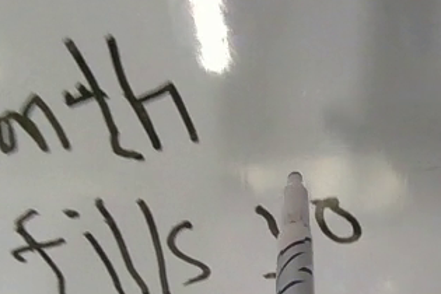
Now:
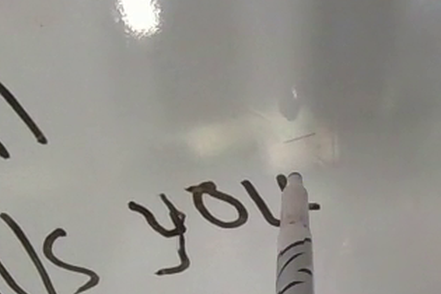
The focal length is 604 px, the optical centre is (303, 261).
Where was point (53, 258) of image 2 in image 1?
[174, 248]
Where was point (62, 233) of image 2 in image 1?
[188, 225]
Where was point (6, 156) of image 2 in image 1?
[158, 148]
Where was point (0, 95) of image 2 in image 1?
[168, 93]
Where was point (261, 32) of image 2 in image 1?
[411, 70]
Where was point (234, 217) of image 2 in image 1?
[348, 234]
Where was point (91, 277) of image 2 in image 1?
[203, 271]
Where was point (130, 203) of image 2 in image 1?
[258, 207]
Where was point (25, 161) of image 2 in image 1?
[174, 155]
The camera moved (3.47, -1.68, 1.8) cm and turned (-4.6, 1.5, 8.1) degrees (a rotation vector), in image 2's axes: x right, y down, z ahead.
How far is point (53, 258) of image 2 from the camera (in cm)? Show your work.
Match in image 1: (174, 248)
Lens distortion: small
Without the rotation = (174, 248) rotated by (4.6, -1.5, -8.1) degrees = (153, 219)
Disparity in x = 153 − 53 = 100 px
Pixels from centre = 153 − 303 = -150 px
Depth = (focal length × move right − pixels from centre × move ahead) ÷ disparity = (604 × 3.47 − (-150) × 1.8) ÷ 100 = (2095.88 − (-270)) ÷ 100 = 2365.88 ÷ 100 = 23.7 cm
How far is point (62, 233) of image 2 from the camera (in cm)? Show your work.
Match in image 1: (188, 225)
Lens distortion: small
Without the rotation = (188, 225) rotated by (4.6, -1.5, -8.1) degrees = (163, 194)
Disparity in x = 163 − 62 = 101 px
Pixels from centre = 163 − 303 = -140 px
Depth = (focal length × move right − pixels from centre × move ahead) ÷ disparity = (604 × 3.47 − (-140) × 1.8) ÷ 101 = (2095.88 − (-252)) ÷ 101 = 2347.88 ÷ 101 = 23.2 cm
